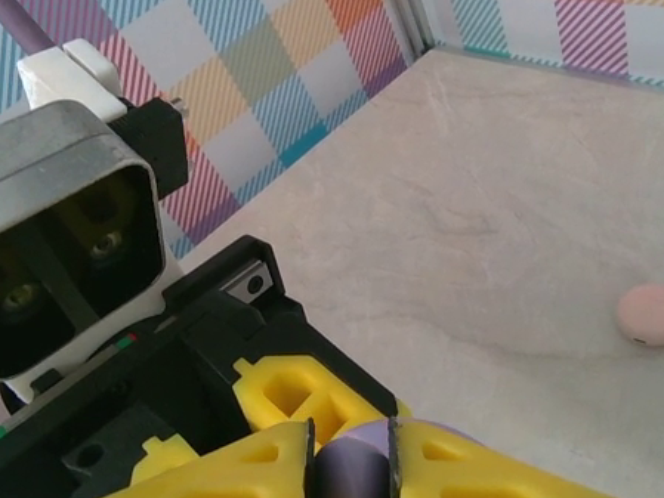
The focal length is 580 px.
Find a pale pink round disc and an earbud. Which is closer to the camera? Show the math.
Pale pink round disc: pixel (654, 311), depth ~ 43.0 cm
Earbud: pixel (352, 497), depth ~ 8.2 cm
Depths: 8.2 < 43.0
Answer: earbud
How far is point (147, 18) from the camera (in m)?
0.669
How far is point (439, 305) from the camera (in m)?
0.532
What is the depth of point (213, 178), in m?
0.798
